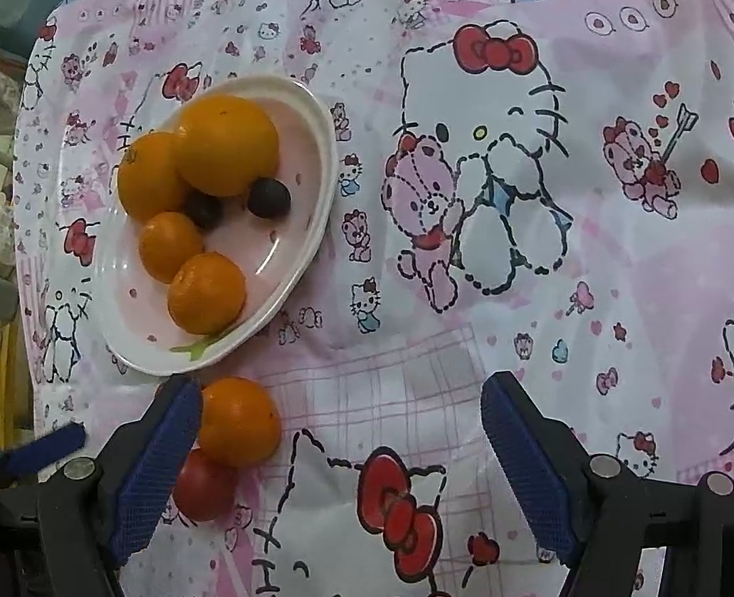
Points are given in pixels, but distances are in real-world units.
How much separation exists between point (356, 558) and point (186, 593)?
11.0 cm

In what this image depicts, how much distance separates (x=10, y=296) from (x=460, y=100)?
1.999 meters

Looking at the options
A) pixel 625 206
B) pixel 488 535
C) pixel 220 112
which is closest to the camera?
pixel 488 535

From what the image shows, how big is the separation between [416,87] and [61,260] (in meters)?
0.297

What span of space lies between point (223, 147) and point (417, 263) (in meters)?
0.121

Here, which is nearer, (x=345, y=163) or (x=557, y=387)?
(x=557, y=387)

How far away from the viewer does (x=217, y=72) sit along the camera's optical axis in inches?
11.36

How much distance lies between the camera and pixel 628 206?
0.161 metres

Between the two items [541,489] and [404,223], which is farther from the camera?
[404,223]

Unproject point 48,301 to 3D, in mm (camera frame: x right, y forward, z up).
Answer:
(-257, 289, -8)

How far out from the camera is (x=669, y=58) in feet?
0.485

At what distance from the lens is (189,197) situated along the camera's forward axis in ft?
0.838

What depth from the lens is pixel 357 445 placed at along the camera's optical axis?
0.183 meters

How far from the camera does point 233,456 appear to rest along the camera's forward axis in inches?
7.24

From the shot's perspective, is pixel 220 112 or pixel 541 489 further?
pixel 220 112

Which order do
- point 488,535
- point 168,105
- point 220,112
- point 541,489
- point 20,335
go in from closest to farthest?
point 541,489
point 488,535
point 220,112
point 168,105
point 20,335

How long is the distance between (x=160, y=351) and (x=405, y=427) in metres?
0.143

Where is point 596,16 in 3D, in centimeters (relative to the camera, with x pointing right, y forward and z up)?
(12.0, 16.7, 13.9)

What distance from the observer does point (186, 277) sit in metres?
0.213

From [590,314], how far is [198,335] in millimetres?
195

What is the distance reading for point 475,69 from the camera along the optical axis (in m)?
0.187

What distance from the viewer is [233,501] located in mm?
201

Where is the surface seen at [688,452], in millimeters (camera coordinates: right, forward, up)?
(114, 118, -57)
